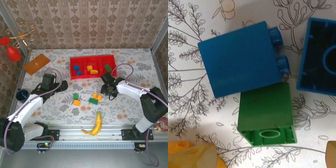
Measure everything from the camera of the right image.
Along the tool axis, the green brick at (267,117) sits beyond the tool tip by 1 cm.
